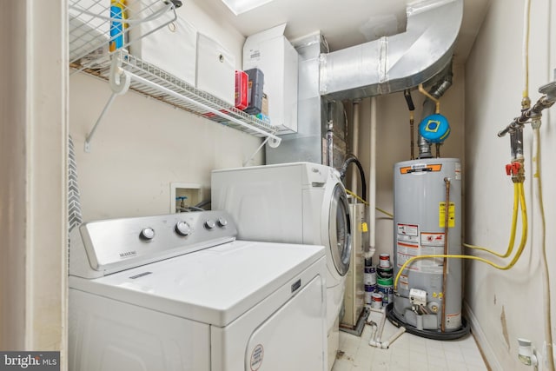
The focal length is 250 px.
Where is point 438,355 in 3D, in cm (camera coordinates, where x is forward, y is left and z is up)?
(186, -121, -129)

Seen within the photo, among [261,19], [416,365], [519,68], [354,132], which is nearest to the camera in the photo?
[519,68]

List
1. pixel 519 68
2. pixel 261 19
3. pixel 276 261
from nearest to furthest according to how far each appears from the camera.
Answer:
pixel 276 261, pixel 519 68, pixel 261 19

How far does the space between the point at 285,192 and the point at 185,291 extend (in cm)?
89

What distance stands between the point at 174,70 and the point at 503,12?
2.14 meters

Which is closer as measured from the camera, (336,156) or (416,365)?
(416,365)

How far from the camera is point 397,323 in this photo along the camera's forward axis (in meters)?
2.27

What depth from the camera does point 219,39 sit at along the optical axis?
204 centimetres

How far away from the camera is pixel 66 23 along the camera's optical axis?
0.40 metres

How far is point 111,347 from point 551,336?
5.27 feet

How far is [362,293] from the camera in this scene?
2.48 m

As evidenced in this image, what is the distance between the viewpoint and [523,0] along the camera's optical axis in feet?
4.44

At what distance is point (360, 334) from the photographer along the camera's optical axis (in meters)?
2.12

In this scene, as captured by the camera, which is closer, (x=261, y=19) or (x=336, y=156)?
(x=261, y=19)

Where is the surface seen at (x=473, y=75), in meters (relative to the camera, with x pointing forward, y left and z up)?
(2.35, -1.87, 1.05)

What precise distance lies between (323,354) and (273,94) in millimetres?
1903

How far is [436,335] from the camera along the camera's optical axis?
205cm

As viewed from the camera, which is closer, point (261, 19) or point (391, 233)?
point (261, 19)

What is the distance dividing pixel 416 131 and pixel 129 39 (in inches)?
115

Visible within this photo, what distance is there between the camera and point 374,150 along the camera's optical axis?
9.29ft

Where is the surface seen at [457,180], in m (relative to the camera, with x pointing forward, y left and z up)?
(2.16, -1.57, 0.05)

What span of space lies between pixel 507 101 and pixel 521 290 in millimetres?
1124

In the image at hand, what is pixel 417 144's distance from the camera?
275 centimetres
